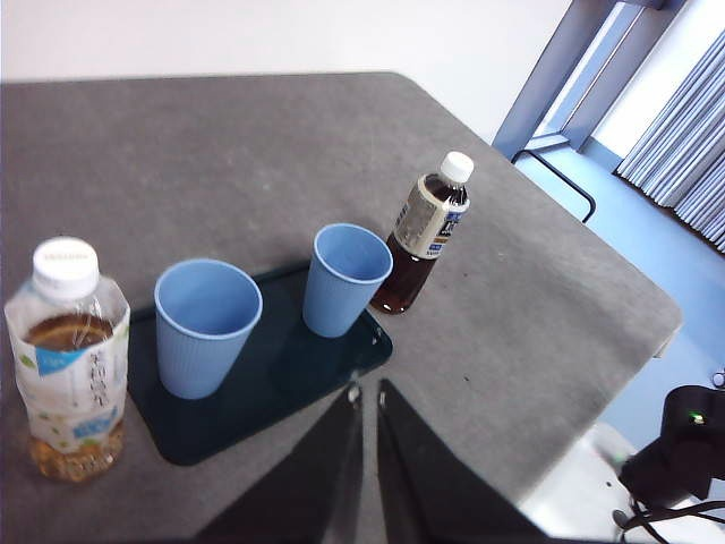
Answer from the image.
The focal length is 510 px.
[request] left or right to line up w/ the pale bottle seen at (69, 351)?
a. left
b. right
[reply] a
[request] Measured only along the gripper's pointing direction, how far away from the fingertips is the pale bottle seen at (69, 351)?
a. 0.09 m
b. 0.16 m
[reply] b
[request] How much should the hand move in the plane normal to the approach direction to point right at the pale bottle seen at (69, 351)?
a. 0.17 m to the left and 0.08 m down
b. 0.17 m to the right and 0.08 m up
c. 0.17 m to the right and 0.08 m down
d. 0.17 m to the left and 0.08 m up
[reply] a
